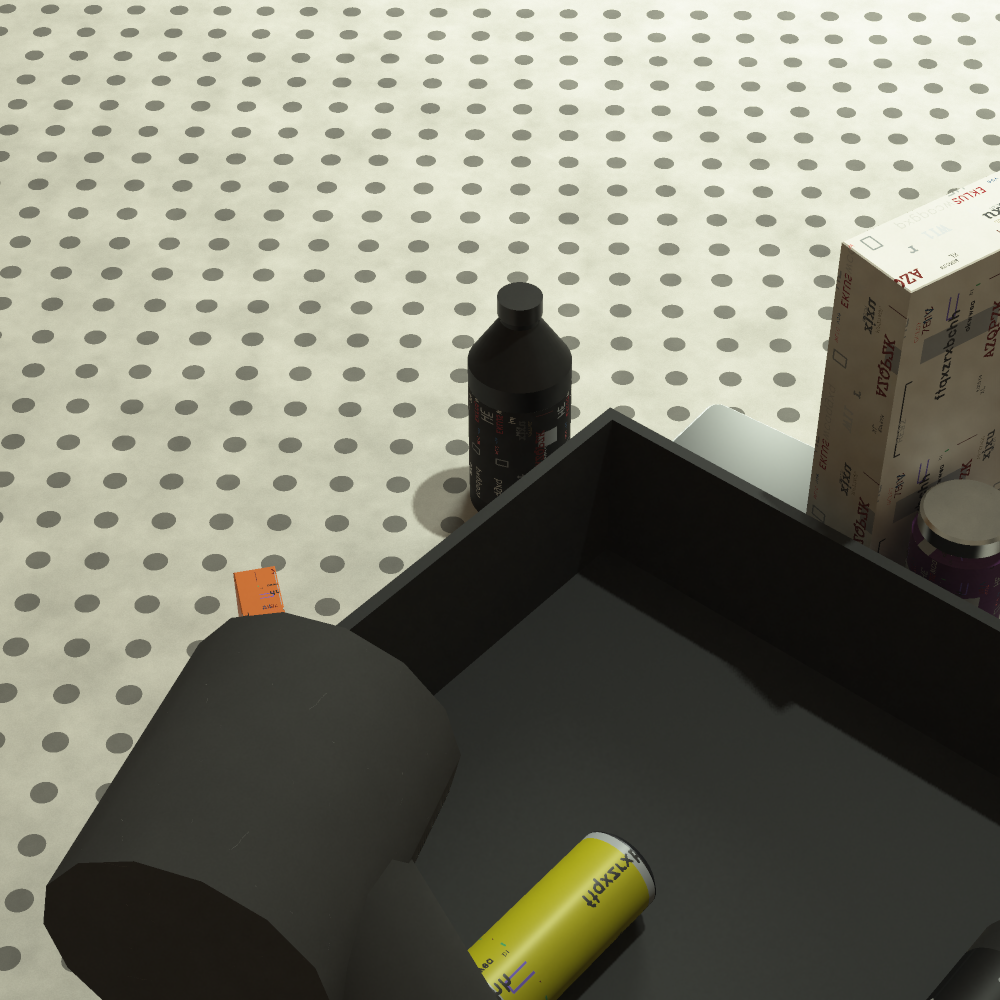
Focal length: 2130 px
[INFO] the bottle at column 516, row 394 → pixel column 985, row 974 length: 1.6 ft
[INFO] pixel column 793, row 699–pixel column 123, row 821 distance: 2.6 ft
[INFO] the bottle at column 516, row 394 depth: 4.6 ft
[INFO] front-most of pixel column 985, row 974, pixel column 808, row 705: pixel column 985, row 974
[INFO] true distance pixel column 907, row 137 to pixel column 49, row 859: 3.2 ft
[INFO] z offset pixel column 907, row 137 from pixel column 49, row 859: 1.8 ft
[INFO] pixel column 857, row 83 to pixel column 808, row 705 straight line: 2.4 ft
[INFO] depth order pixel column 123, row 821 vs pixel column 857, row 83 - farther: pixel column 857, row 83
